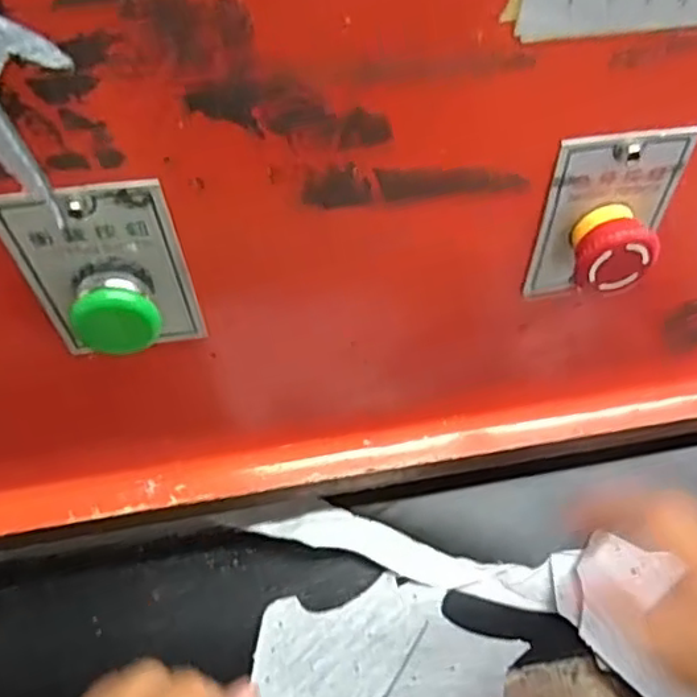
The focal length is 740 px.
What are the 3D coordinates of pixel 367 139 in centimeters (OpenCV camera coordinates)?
(0.9, -7.2, 29.3)

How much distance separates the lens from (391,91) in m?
0.279

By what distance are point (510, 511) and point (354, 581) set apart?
12.0 cm

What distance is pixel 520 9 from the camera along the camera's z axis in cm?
26.0

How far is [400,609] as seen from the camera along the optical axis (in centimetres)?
48.2

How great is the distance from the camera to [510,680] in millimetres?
445

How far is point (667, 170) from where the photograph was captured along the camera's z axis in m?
0.324

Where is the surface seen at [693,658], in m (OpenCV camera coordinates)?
(0.152, 0.136, 0.292)

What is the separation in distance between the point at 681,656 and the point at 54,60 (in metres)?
0.318

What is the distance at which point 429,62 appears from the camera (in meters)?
0.272

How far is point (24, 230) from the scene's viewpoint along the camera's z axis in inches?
11.92

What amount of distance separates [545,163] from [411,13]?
0.284ft

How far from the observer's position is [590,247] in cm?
32.9

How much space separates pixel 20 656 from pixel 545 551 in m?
0.355

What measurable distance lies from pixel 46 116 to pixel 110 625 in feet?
1.131

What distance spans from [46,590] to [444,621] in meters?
0.267

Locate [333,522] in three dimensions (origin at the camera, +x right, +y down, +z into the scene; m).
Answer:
(-0.009, 0.122, 0.500)

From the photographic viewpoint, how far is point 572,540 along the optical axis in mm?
497
